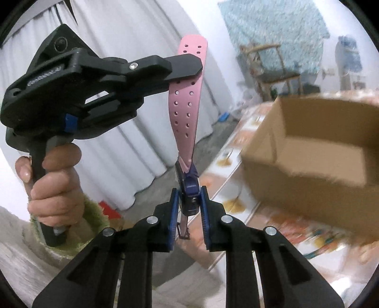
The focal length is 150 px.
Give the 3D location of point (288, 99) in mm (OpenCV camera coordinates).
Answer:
(252, -146, 282)

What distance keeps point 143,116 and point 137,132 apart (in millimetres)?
145

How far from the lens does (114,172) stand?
1.097m

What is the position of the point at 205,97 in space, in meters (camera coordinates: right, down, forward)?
(0.219, -0.727, 1.648)

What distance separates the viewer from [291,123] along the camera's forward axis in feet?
1.018

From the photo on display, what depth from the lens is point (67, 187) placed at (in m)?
0.085

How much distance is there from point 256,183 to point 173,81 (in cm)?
20.8

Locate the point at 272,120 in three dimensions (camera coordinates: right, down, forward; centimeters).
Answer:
(18.7, -8.2, 27.8)

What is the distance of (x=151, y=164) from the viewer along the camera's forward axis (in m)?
1.276

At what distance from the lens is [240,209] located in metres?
0.250

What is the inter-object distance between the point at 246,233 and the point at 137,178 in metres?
1.266

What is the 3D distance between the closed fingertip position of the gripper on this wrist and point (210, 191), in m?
0.203

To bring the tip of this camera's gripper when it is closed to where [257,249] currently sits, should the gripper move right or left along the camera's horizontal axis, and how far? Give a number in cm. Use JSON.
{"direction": "right", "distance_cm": 3.7}

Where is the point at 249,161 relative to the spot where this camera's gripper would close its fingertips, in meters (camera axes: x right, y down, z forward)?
(0.088, -0.031, 0.072)

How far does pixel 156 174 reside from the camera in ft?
4.342

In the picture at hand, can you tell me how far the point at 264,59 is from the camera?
4.358 ft

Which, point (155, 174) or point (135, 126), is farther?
point (155, 174)

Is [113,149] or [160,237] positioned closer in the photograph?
[160,237]

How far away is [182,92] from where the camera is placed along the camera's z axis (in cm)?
9.3

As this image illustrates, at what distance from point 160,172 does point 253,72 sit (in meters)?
1.549

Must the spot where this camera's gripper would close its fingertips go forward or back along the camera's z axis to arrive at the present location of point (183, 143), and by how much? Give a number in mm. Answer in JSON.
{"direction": "back", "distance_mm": 24}

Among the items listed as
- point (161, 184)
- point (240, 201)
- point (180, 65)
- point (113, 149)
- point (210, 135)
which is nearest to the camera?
point (180, 65)

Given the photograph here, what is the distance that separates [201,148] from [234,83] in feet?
3.225

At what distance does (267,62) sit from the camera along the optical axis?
4.367 ft

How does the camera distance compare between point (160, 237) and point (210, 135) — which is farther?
point (210, 135)

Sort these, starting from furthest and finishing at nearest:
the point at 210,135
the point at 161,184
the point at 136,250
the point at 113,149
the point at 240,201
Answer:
the point at 210,135
the point at 161,184
the point at 113,149
the point at 240,201
the point at 136,250

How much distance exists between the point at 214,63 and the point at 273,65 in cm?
76.5
